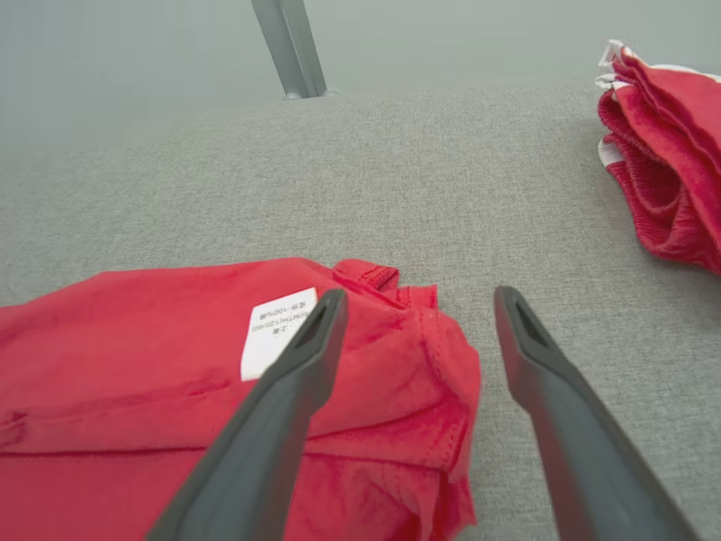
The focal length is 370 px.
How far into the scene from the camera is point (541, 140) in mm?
242

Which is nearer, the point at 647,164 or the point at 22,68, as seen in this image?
the point at 647,164

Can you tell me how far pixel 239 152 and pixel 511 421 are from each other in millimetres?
261

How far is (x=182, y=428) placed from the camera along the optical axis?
0.471ft

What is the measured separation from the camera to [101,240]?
0.253 m

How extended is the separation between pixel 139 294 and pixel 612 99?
272mm

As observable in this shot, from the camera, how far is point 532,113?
26.8cm

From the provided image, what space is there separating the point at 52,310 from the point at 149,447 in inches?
3.54

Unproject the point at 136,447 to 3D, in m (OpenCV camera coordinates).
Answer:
(-0.084, 0.067, 0.148)

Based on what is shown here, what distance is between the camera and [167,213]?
0.257 metres

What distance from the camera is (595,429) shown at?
0.060 meters

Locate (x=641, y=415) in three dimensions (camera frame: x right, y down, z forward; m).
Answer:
(0.110, 0.057, 0.132)

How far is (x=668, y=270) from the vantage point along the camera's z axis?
0.163 m

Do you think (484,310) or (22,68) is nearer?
(484,310)

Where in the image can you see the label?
(275, 330)

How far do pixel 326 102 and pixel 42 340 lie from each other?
0.267 metres

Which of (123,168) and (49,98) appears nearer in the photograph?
(123,168)

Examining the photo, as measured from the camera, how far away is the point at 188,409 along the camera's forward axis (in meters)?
0.145
